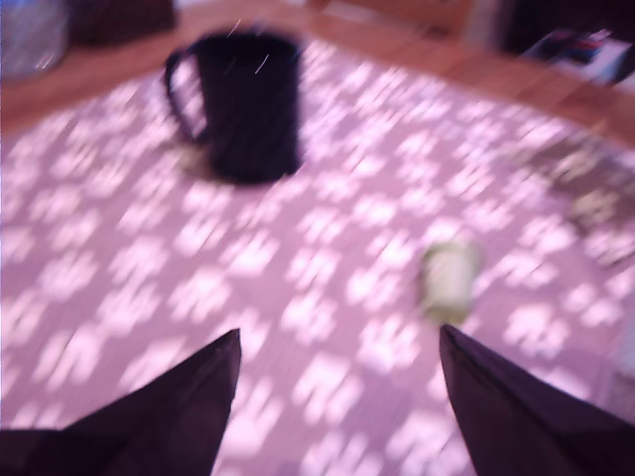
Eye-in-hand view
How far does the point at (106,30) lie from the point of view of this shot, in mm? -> 609 mm, roughly.
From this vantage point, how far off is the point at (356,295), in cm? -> Around 28.8 cm.
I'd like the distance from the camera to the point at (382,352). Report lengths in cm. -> It's about 25.4 cm away.
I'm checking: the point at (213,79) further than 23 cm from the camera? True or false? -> True.
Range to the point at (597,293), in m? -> 0.294 m.
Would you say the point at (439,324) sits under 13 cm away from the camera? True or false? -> False.
